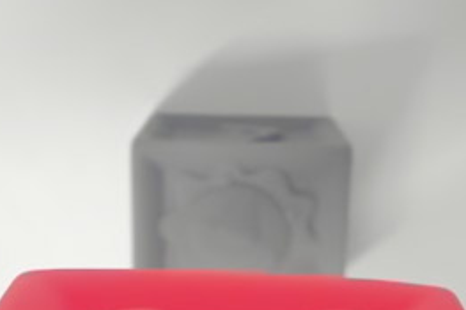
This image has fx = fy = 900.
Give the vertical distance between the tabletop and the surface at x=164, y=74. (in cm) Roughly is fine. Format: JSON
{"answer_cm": 0}
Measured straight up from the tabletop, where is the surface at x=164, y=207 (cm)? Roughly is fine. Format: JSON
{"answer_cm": 5}
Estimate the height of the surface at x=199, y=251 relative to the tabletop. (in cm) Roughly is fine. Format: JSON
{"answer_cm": 5}
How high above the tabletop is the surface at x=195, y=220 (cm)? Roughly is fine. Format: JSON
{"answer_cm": 5}
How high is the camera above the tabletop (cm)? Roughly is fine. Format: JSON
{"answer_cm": 27}
